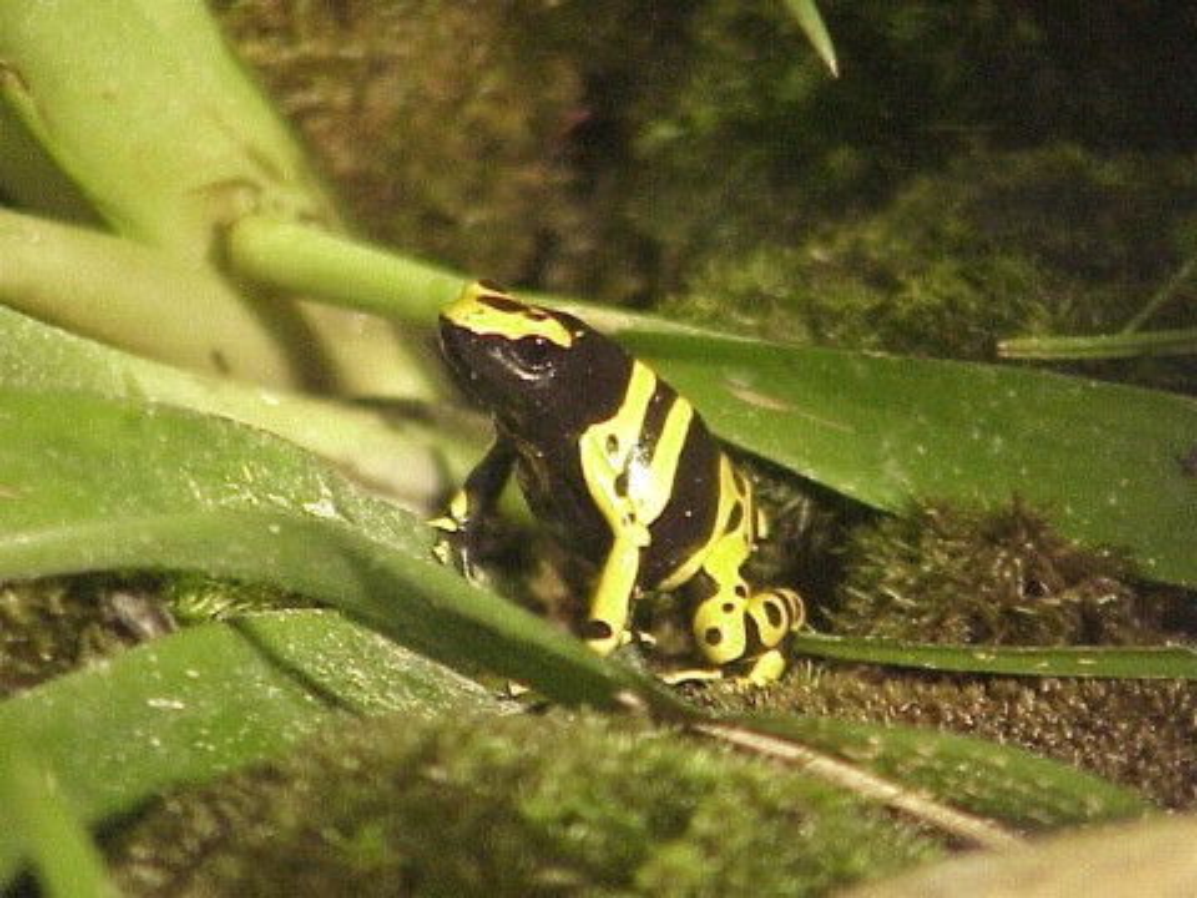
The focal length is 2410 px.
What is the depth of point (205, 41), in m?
0.157
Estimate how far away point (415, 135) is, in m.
0.178
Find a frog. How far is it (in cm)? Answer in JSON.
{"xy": [612, 482], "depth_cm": 16.3}
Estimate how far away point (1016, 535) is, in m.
0.150
